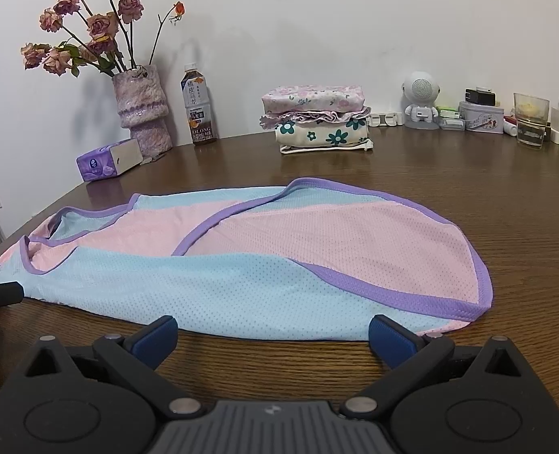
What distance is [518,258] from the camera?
18.4cm

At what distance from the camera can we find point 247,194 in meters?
0.346

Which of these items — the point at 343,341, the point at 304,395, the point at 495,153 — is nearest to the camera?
the point at 304,395

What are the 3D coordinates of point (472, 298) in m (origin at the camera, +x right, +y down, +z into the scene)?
(0.121, 0.043, 0.156)

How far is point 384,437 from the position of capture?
0.144 ft

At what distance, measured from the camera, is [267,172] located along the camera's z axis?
1.397 ft

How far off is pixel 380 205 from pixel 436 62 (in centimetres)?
54.4

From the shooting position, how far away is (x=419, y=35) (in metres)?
0.546

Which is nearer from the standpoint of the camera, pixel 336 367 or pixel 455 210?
pixel 336 367

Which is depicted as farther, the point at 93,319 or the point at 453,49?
the point at 453,49

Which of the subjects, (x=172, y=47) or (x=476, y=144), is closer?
(x=476, y=144)

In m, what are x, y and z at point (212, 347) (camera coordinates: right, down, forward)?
(-0.039, 0.070, 0.163)

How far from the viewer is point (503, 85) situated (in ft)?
1.764

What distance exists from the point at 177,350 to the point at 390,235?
0.181m

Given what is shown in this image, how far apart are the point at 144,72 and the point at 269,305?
2.245ft

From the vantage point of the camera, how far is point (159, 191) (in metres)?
0.438

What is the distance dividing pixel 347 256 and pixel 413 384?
15.8 centimetres

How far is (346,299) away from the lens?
17.9 centimetres

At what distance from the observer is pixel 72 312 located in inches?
8.07

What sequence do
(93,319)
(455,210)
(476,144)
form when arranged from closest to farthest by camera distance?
(93,319) < (455,210) < (476,144)

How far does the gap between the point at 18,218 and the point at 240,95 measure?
4.408 feet

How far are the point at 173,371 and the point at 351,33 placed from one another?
72.2 centimetres

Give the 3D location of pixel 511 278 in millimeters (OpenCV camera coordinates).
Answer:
(167, 34, 168)
